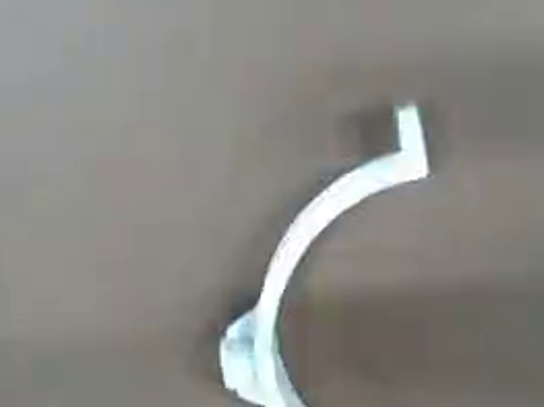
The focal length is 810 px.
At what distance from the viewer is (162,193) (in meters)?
0.243

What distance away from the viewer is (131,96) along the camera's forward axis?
0.238 m

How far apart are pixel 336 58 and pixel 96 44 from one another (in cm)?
7.1

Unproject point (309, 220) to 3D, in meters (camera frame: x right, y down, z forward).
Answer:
(0.011, 0.005, 0.241)

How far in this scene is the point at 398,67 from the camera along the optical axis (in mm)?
232

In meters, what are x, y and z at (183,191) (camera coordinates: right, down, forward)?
(-0.027, -0.004, 0.243)

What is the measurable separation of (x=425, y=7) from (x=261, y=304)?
0.100m

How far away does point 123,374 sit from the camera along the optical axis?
0.254 m

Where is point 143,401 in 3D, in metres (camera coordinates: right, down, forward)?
(-0.041, 0.063, 0.255)

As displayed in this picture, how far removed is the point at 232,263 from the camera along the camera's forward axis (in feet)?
0.808

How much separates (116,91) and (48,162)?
30 millimetres

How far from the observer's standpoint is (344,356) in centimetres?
24.9

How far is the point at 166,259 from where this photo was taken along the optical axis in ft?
0.810

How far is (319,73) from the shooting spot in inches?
9.22

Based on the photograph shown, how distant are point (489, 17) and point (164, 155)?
4.04 inches

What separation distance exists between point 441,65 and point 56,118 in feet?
0.376

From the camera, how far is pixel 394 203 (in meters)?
0.240

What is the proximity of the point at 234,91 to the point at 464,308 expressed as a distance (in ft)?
0.313
